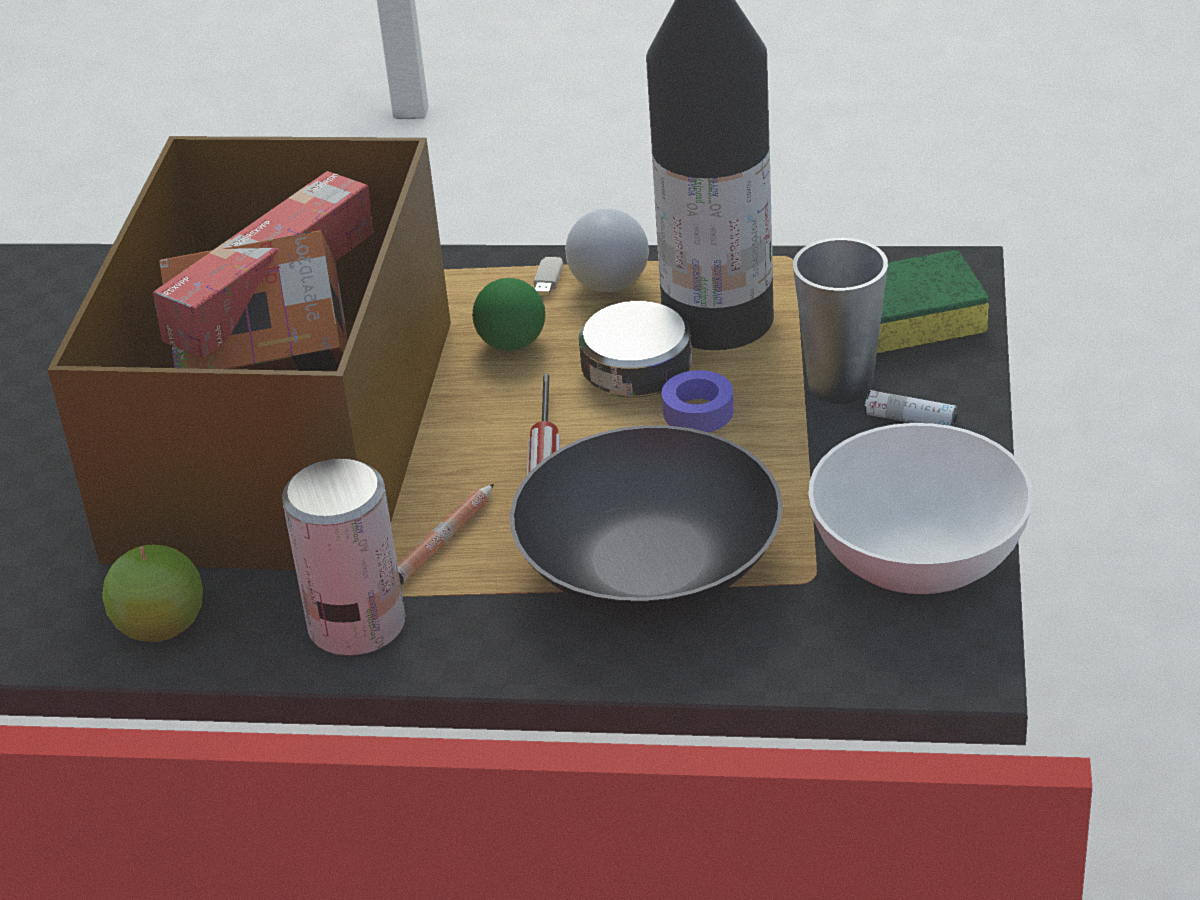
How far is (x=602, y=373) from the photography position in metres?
1.733

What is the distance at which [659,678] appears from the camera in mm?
1503

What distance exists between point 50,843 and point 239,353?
1.622ft

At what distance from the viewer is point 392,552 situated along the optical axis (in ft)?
4.965

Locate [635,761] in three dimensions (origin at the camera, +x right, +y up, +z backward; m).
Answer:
(0.017, -0.153, -1.138)

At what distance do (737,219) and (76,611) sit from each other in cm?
55.5

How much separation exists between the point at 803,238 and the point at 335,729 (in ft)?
3.305

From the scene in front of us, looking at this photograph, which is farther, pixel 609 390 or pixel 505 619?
pixel 609 390

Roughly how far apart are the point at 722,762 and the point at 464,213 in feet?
6.656

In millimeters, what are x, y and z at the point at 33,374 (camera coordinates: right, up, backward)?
(-446, 60, -1820)

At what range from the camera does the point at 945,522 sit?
1598mm

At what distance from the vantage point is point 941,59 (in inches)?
131.19

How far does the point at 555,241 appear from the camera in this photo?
3023mm

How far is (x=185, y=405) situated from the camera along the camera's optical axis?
153.0 cm

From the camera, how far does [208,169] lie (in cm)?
176.7

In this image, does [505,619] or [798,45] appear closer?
[505,619]

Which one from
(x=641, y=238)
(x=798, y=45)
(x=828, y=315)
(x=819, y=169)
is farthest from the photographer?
(x=798, y=45)
